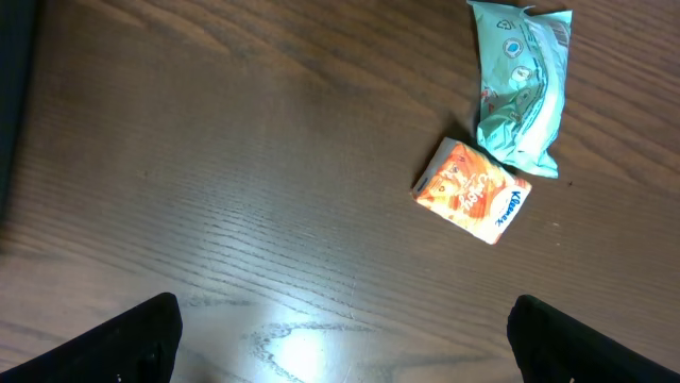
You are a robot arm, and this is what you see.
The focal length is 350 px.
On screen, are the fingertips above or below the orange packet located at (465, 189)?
Below.
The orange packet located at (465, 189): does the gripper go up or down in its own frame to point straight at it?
Down.
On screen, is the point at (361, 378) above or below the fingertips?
Below.
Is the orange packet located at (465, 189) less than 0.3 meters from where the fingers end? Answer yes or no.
Yes.
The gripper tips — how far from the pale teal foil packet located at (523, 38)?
22.5 centimeters.
